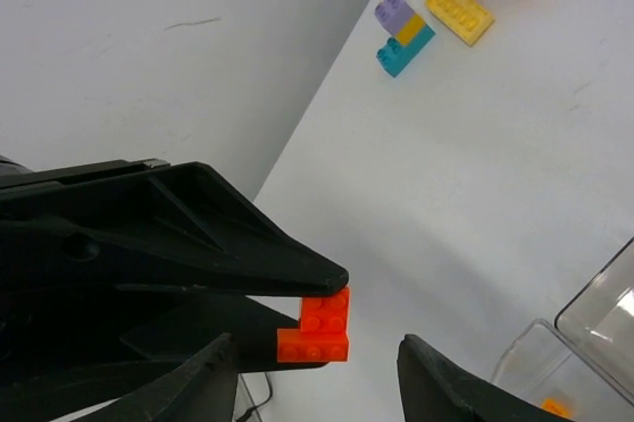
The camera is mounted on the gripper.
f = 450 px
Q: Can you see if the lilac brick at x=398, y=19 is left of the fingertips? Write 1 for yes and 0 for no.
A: 0
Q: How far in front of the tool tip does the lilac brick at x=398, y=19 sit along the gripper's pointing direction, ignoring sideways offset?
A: Roughly 0.426 m
